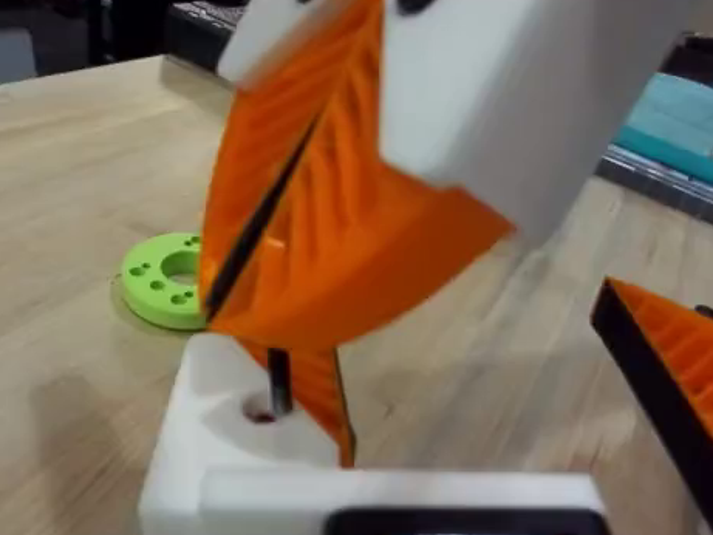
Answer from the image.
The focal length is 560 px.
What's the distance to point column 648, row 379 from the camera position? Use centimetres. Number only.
11.4
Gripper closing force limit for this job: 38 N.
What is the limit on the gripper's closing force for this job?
The closing force limit is 38 N.
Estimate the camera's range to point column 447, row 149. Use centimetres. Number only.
9.0
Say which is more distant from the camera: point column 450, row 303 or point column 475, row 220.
point column 450, row 303
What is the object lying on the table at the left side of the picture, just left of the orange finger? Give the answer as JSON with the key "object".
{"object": "green ring-shaped disc with small holes"}
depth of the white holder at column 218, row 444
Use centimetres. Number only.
11.1
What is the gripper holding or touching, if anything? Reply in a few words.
A thin dark rod
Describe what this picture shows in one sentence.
A close-up view of orange ribbed gripper fingers with white parts over a light wooden table, with a bright green ring-shaped disc lying on the table nearby.
